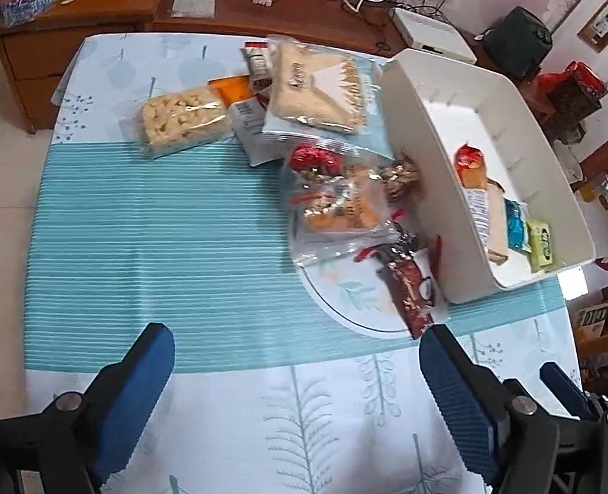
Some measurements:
Which is further into the scene, the point at (286,98) or the point at (492,15)?
Answer:
point at (492,15)
Of the point at (361,121) and the point at (582,405), is the latter farther from the camera? Reply YES or NO.
Answer:
NO.
Using depth, how far is the point at (268,386) from the point at (572,173)? Answer in mm. A rough figure will do. Number only.
Answer:
2042
Does the point at (572,173) or the point at (357,236) sit farther from the camera?
Answer:
point at (572,173)
I'd like the distance from the camera to the point at (268,386). Answer in mm. A rough figure will do. Number only.
Answer:
293
Can you measure the point at (582,405) to the point at (286,98)? Answer in mm. A rough figure will do. Number only.
Answer:
373
If I drew a straight line from the point at (492,15) to the point at (361,121), how long would it be? Answer in mm. A rough figure will do. Number only.
Answer:
1567
